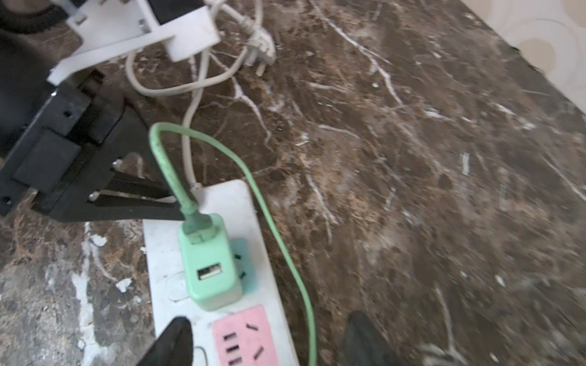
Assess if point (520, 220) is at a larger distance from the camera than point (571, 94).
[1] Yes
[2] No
2

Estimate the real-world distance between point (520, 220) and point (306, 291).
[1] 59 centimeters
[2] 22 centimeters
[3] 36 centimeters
2

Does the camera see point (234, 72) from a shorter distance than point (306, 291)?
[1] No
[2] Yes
1

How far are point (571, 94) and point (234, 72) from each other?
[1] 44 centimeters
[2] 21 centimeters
1

